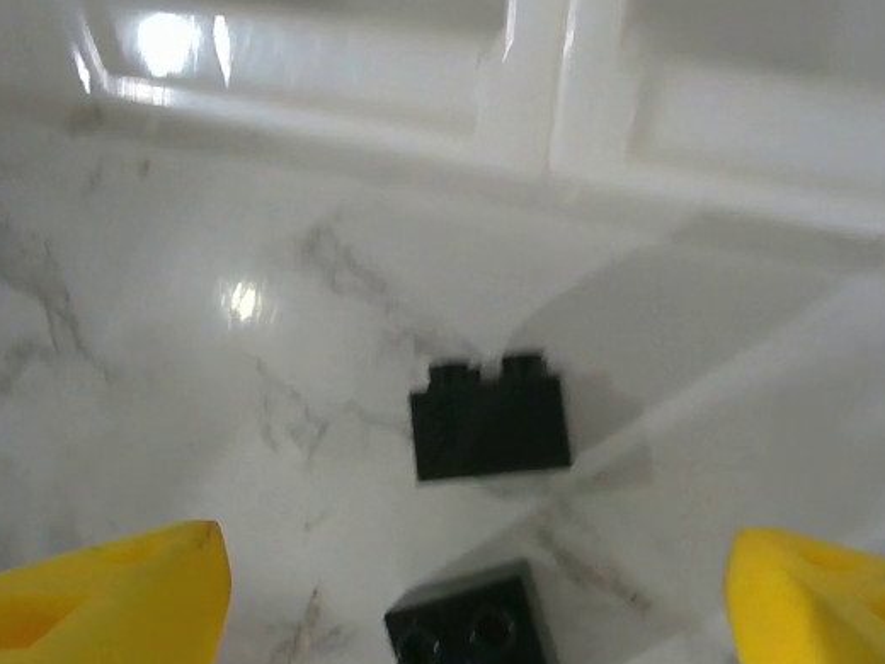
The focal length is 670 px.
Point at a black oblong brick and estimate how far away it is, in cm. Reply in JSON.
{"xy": [491, 421], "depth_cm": 13.4}
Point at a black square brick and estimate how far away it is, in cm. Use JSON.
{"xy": [470, 629], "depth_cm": 13.8}
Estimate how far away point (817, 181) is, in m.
0.128
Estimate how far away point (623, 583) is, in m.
0.154
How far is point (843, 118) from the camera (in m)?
0.120
